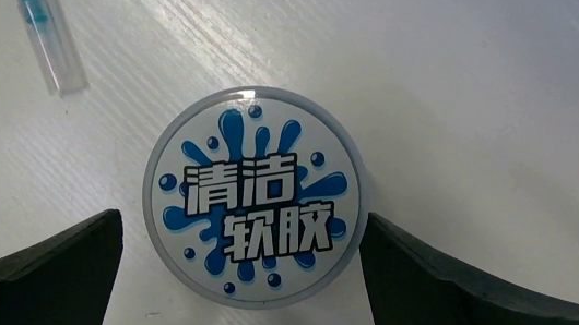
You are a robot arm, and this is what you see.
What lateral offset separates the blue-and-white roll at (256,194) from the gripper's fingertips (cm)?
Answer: 0.6 centimetres to the right
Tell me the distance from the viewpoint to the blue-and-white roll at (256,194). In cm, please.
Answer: 12.3 centimetres
